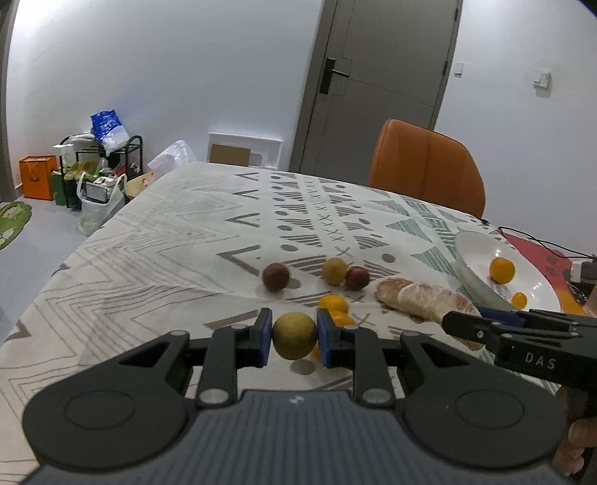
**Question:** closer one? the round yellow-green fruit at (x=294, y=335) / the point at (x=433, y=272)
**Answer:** the round yellow-green fruit at (x=294, y=335)

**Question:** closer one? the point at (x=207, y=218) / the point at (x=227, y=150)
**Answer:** the point at (x=207, y=218)

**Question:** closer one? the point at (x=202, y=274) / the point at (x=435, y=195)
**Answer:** the point at (x=202, y=274)

